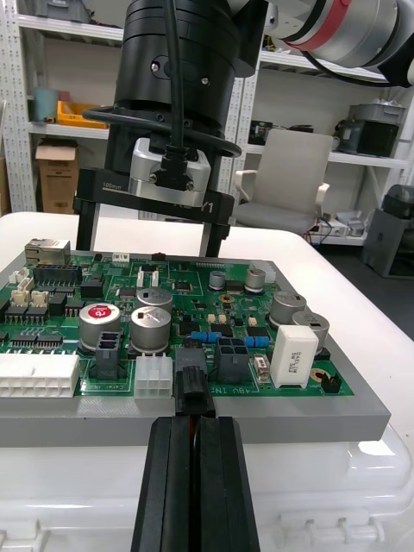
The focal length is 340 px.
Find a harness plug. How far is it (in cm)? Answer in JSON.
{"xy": [191, 393], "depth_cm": 10.9}
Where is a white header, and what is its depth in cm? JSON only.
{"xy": [154, 377], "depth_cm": 12.5}
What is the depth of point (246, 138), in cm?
229.4
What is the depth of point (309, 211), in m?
1.993
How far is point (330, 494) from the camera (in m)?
0.147
